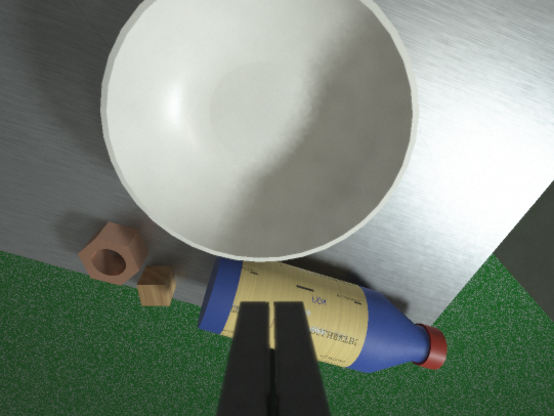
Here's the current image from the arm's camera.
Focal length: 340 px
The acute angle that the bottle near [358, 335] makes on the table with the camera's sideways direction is 20°.
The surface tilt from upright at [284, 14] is 49°.
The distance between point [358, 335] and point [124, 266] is 17cm.
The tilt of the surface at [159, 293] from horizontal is 0°.
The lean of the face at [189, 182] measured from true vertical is 47°.
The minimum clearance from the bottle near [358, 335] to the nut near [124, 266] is 5cm.
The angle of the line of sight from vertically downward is 31°.
